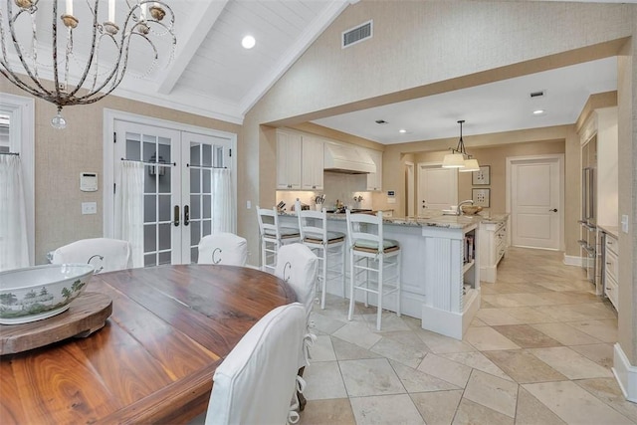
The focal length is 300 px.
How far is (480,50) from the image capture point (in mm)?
2490

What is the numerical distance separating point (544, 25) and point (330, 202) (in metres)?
4.67

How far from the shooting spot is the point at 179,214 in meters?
3.82

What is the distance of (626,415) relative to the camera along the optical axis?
1.69 meters

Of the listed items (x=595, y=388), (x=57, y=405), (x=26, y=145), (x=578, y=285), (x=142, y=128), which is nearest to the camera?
(x=57, y=405)

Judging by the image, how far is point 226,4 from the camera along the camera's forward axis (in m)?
3.05

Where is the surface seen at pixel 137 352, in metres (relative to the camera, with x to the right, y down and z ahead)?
(-0.57, 0.44, 0.93)

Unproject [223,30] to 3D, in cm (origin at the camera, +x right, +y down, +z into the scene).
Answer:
(-107, -204, 333)

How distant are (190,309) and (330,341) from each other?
5.14 feet

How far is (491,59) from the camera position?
2438mm

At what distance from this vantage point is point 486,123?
5297 mm

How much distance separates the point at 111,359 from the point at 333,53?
11.8 ft

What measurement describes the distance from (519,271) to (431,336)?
3194 millimetres

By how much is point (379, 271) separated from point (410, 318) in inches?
27.0

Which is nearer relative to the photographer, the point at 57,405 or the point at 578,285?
the point at 57,405

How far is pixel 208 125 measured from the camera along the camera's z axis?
4102mm

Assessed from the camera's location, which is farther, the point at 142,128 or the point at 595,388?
the point at 142,128

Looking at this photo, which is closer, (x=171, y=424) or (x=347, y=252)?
(x=171, y=424)

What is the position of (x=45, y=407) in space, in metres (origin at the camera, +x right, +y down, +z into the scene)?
(-0.63, 0.45, 0.69)

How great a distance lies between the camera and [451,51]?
263 cm

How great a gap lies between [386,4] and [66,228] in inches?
154

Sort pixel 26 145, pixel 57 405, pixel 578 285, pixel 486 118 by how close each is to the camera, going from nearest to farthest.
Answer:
1. pixel 57 405
2. pixel 26 145
3. pixel 578 285
4. pixel 486 118

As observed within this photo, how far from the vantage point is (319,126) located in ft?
18.2
